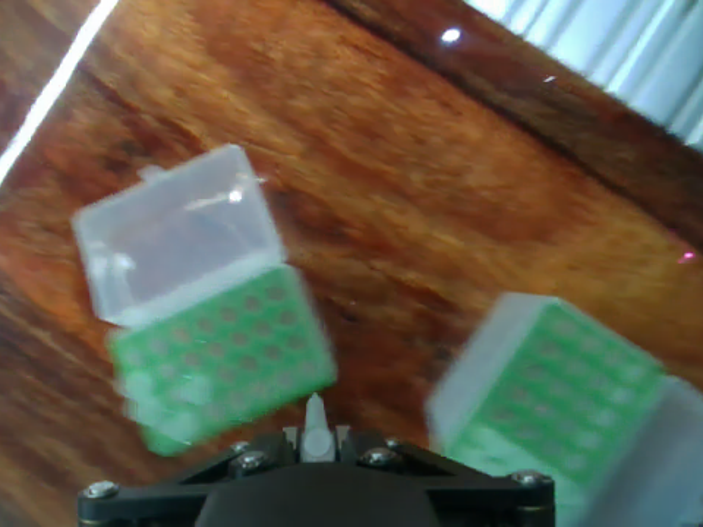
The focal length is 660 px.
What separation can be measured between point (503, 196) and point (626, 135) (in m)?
0.110

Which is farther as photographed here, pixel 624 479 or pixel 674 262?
pixel 674 262

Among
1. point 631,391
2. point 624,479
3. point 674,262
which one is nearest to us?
point 631,391

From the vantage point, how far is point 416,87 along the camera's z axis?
556mm

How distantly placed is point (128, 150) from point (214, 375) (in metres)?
0.243

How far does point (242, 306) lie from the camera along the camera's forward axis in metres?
0.429

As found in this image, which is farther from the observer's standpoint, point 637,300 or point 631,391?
point 637,300

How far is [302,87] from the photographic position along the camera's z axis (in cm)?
55.9

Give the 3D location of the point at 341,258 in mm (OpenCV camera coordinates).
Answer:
(-8, -4, 561)

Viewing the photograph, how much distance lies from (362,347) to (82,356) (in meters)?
0.243

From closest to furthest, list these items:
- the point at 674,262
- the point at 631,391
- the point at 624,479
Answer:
the point at 631,391 < the point at 624,479 < the point at 674,262

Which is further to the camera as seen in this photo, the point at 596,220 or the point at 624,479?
the point at 596,220

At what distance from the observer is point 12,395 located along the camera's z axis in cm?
57.3

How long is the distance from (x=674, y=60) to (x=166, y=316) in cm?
44.9

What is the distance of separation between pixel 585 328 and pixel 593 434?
0.065 m

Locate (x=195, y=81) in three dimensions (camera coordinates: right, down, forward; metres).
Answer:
(-0.134, -0.157, 0.563)

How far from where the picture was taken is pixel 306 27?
55.9cm

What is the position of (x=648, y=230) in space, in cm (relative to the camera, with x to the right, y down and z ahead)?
(24.1, -2.7, 55.0)

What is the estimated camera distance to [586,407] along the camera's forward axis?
1.376ft

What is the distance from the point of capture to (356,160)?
1.834 ft

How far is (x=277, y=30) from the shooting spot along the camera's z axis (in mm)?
559

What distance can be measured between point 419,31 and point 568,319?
0.907 feet

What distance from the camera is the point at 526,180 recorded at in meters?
0.554
